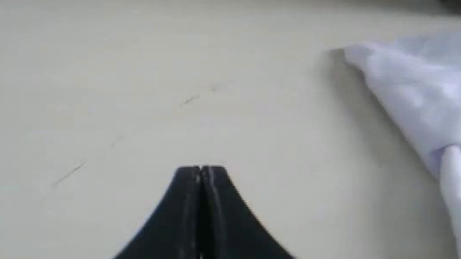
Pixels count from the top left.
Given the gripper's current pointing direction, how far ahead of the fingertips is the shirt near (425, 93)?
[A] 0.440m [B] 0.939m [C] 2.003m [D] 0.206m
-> D
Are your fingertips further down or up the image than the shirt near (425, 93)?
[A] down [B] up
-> A
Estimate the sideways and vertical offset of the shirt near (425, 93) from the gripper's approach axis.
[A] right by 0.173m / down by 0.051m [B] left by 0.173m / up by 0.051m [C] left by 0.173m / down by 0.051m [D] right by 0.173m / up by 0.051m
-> A
